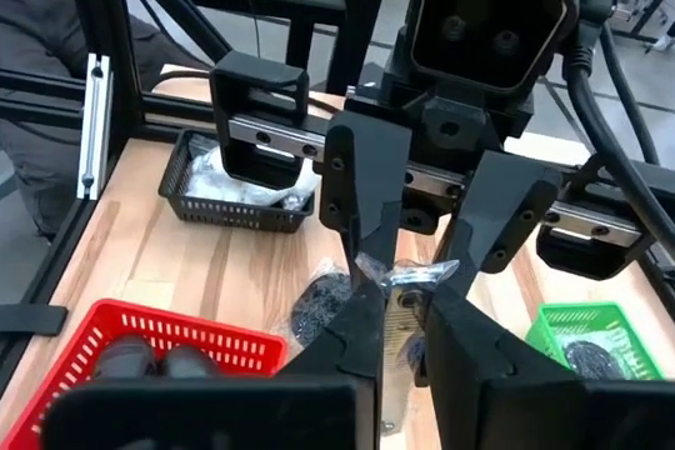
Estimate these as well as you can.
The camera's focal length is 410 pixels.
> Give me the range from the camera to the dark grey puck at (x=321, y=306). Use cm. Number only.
41.3
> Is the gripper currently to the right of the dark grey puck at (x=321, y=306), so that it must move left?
Yes
